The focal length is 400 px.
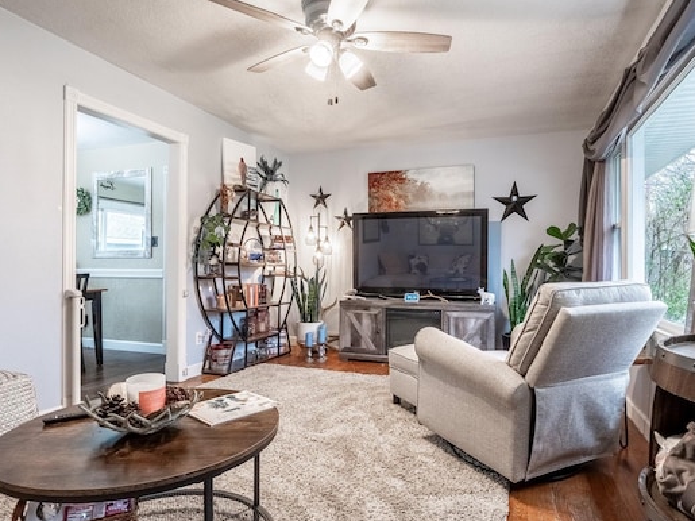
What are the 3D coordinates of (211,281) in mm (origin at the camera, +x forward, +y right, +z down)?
(3866, -1286, 207)

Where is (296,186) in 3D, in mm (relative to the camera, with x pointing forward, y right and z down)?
(5260, -652, -937)

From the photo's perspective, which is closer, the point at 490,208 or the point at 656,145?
the point at 656,145

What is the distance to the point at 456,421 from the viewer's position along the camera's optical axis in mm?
1976

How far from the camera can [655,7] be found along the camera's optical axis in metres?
2.11

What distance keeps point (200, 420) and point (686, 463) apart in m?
1.36

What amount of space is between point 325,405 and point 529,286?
264cm

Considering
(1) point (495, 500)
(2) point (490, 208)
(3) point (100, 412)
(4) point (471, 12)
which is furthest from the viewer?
(2) point (490, 208)

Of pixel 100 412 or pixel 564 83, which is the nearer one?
pixel 100 412

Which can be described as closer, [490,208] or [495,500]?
[495,500]

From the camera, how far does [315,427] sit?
240 centimetres

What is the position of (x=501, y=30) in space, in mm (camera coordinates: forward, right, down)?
(2397, 913, -1355)

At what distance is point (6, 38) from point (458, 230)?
12.1 ft

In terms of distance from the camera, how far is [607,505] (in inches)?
62.6

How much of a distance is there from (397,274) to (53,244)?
3.03 m

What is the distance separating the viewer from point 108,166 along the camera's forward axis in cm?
495

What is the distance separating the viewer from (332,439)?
2.22 metres

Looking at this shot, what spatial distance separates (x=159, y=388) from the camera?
49.4 inches

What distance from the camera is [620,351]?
5.64 ft

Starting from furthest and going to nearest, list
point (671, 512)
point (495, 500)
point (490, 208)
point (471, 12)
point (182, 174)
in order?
1. point (490, 208)
2. point (182, 174)
3. point (471, 12)
4. point (495, 500)
5. point (671, 512)

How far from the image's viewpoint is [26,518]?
1198 millimetres

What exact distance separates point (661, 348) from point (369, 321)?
3.25 metres

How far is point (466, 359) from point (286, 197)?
12.3ft
